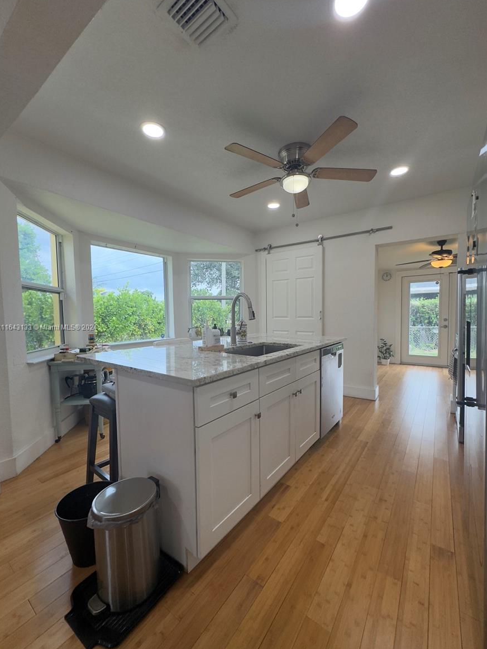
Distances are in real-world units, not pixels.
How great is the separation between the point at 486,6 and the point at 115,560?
9.49ft

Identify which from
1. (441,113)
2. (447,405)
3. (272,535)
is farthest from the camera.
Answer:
(447,405)

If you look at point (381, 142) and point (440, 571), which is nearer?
point (440, 571)

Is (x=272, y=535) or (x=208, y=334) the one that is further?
(x=208, y=334)

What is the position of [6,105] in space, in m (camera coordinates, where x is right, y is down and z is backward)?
(-1.24, -1.15, -1.39)

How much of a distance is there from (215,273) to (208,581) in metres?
4.05

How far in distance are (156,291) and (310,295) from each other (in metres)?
2.47

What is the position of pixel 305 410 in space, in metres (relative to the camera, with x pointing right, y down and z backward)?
(0.50, 0.69, -2.07)

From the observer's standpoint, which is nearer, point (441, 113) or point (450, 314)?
point (441, 113)

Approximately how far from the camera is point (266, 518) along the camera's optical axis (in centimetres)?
155

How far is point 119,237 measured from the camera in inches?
136

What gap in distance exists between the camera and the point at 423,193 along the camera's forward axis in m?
3.12

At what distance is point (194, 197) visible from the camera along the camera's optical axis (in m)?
3.21

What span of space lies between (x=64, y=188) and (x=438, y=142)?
319cm

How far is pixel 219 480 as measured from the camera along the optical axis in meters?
1.27

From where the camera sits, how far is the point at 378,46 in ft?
4.49

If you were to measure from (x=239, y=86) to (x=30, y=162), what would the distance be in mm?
1723

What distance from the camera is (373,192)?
3089 millimetres

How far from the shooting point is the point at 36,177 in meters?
2.11

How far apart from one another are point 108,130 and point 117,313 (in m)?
2.25

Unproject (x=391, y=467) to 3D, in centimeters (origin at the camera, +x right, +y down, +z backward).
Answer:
(119, 114, -205)

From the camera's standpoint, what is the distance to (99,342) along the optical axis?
3.44m

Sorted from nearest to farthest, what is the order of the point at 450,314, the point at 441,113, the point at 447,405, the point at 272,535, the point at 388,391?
1. the point at 272,535
2. the point at 441,113
3. the point at 447,405
4. the point at 388,391
5. the point at 450,314
